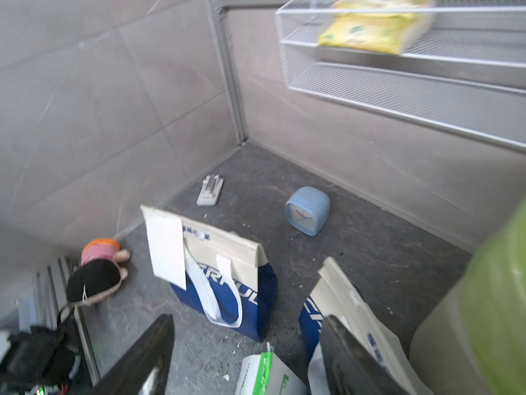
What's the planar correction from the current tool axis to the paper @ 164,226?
left: 0.130 m and down: 0.094 m
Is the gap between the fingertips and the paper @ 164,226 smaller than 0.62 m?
yes
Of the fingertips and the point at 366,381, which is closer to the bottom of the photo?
the point at 366,381
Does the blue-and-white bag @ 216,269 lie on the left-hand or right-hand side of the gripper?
left
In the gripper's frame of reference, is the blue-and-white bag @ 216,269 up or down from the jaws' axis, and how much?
down: 0.153 m
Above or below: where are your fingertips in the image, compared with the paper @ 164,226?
below
